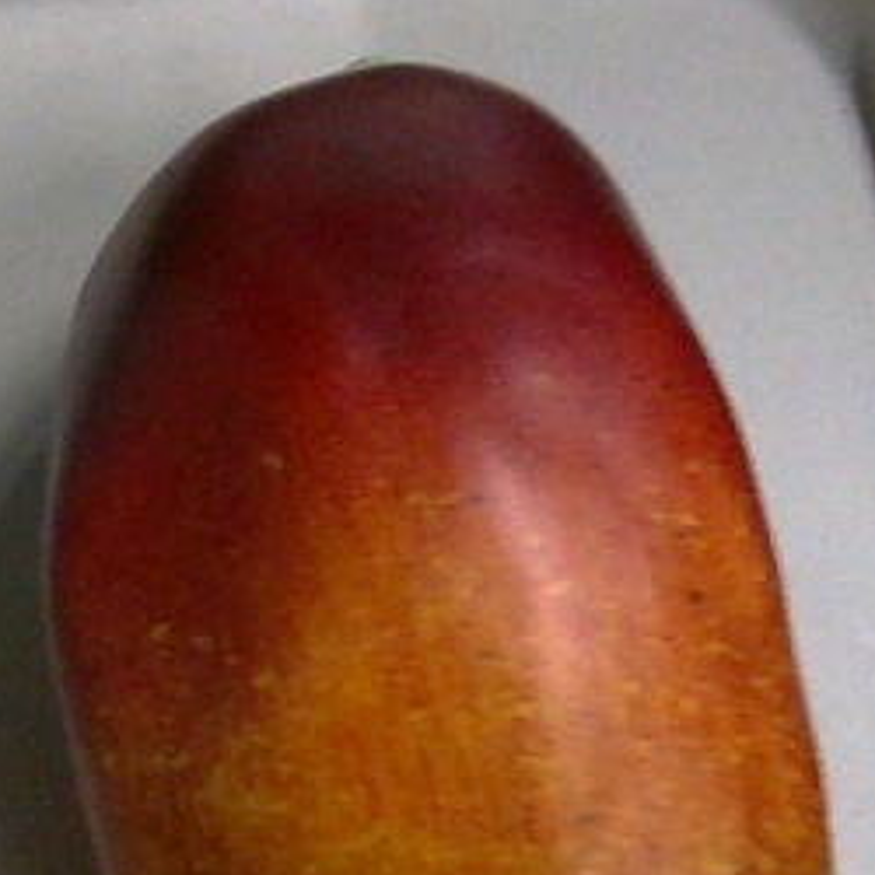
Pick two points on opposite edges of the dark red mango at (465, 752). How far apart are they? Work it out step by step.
Physical span ≈ 5.1 cm
Opposite edges: (98, 832), (799, 681)
Span in the image = √((799 − 98)² + (832 − 681)²) = 717 px
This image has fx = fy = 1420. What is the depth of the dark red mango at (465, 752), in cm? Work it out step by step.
Distance from the camera = focal length × physical span / span in the image = 1420 × 5.1 / 717 = 10.1 cm
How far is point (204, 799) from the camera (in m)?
0.097
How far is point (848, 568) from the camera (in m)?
0.158
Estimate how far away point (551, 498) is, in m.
0.095
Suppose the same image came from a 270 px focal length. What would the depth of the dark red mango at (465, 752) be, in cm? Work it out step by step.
Distance from the camera = focal length × physical span / span in the image = 270 × 5.1 / 717 = 1.9 cm
